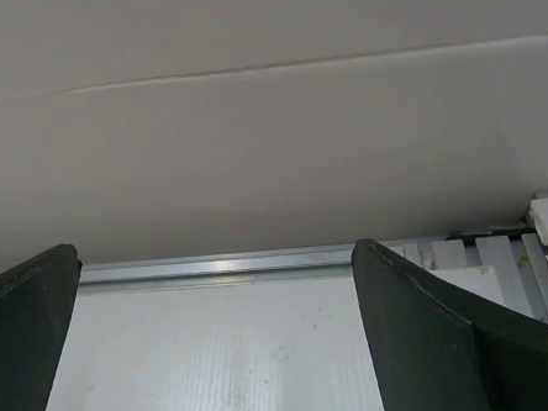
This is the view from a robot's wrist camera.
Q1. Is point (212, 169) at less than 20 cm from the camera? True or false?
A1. false

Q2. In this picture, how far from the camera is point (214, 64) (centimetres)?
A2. 23.7 cm from the camera.

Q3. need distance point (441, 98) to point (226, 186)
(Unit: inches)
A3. Around 5.5 in.

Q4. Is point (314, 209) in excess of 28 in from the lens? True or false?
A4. false

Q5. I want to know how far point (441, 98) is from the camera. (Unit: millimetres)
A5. The depth is 263 mm.

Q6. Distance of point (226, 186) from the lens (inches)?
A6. Maybe 12.6 in.

